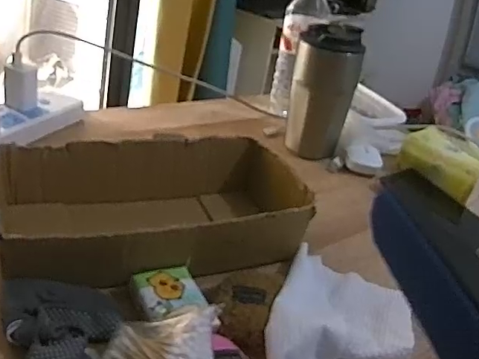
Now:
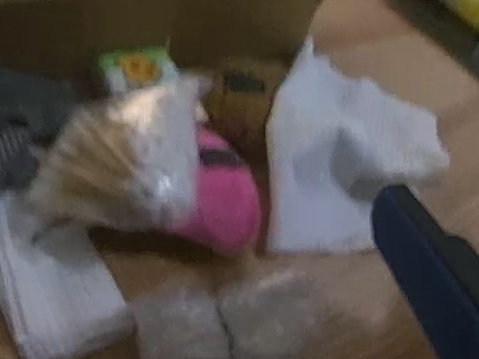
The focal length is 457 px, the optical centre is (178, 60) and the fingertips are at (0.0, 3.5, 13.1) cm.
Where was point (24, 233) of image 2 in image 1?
out of view
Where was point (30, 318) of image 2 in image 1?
out of view
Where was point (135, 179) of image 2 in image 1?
out of view
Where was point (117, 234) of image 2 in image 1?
out of view
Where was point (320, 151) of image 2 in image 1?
[308, 342]
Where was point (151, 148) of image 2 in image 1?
out of view
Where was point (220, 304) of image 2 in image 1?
out of view
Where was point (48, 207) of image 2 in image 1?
out of view
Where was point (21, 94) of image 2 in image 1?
[75, 305]
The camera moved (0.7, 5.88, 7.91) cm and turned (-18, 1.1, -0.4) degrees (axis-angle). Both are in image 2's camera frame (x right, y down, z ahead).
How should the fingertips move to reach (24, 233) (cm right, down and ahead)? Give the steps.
Match in image 1: out of view, so can't triangulate
Estimated depth ≈ 18.0 cm
Right of the camera ≈ -6.7 cm
Down from the camera ≈ 7.5 cm
From the fingertips = (right, down, depth) − fingertips = (-6.7, 7.5, 18.0) − (0.0, 3.5, 13.1) = (-6.7, 4.0, 4.9) cm
Is that point where the fingertips would close? no
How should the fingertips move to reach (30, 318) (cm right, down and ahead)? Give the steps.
Match in image 1: out of view, so can't triangulate
Estimated depth ≈ 15.0 cm
Right of the camera ≈ -5.8 cm
Down from the camera ≈ 10.0 cm
From the fingertips = (right, down, depth) − fingertips = (-5.8, 10.0, 15.0) − (0.0, 3.5, 13.1) = (-5.8, 6.5, 1.9) cm
Is that point where the fingertips would close? no
